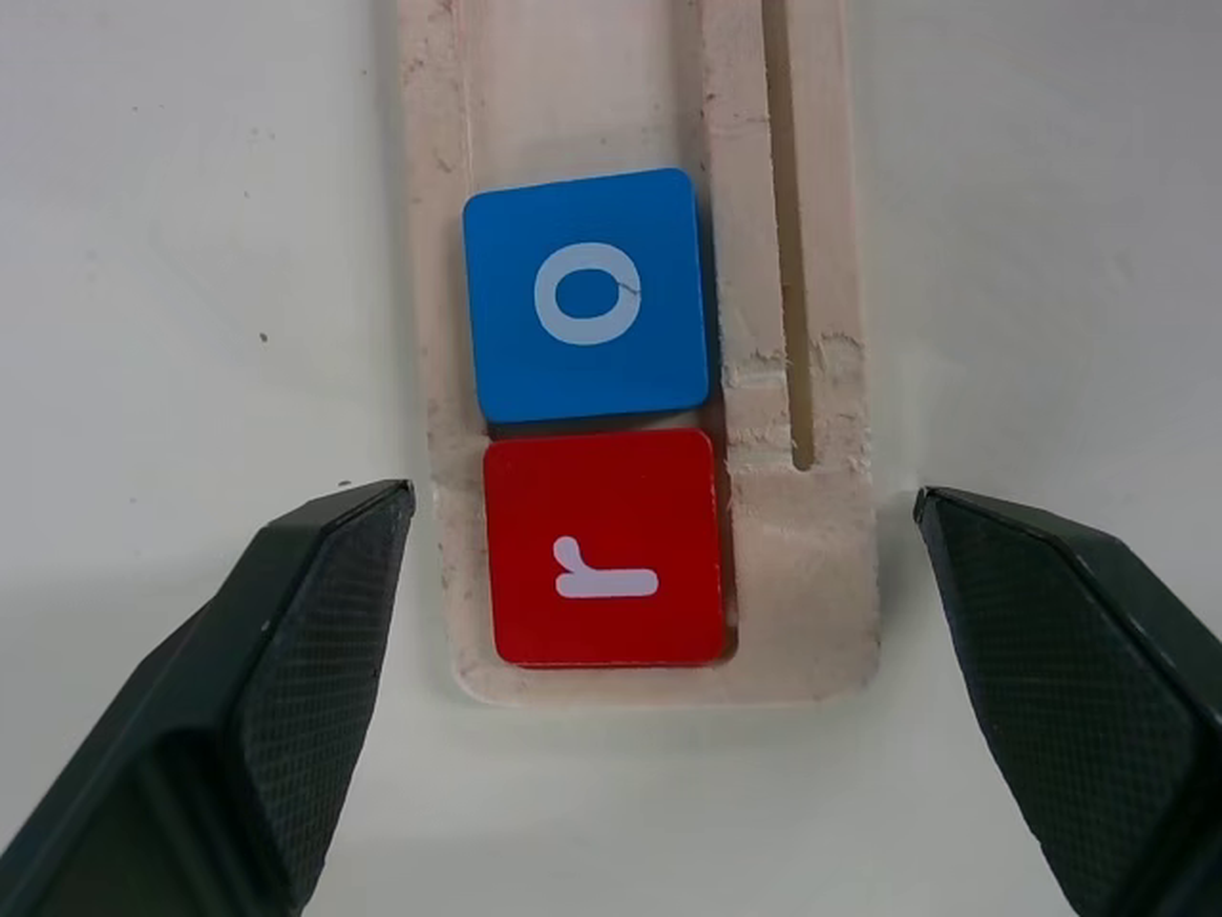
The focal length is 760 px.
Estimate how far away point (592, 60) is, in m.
0.105
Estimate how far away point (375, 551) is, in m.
0.090
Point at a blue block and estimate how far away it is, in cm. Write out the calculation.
Pixel: (583, 268)
Edges: (576, 180), (596, 414)
Apparent span = √((596 - 576)² + (414 - 180)²) = 235 px
True span ≈ 3.1 cm
Distance = focal length × true span / apparent span = 760 × 3.1 / 235 = 10.0 cm
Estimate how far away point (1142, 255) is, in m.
0.096
